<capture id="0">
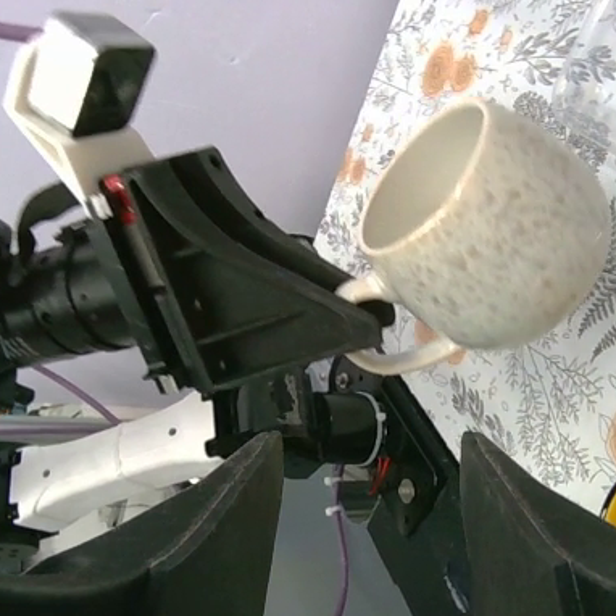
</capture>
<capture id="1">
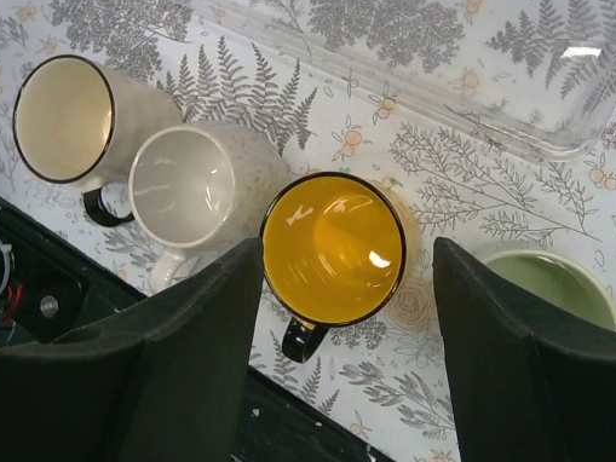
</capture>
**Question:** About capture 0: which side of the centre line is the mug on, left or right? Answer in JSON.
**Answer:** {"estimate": "right"}

